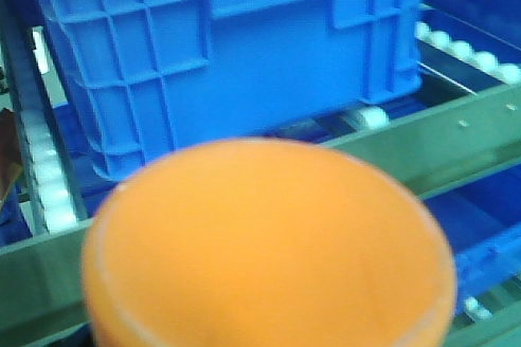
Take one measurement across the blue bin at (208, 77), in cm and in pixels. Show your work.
True size ≈ 30.9 cm
Edges: (65, 77), (419, 77)
Size in the image = 419 − 65 = 354 px
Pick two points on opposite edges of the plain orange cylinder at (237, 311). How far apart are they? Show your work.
True size ≈ 5.0 cm
Edges: (88, 311), (452, 311)
Size in the image = 452 − 88 = 364 px
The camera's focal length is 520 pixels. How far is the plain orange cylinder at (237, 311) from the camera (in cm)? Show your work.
Distance = focal length × true size ÷ size in the image = 520 × 5.0 ÷ 364 = 7.1 cm
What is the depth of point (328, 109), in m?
0.435
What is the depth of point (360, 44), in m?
0.449
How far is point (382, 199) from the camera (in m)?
0.083
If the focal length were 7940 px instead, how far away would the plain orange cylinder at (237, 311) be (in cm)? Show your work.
Distance = focal length × true size ÷ size in the image = 7940 × 5.0 ÷ 364 = 109.1 cm
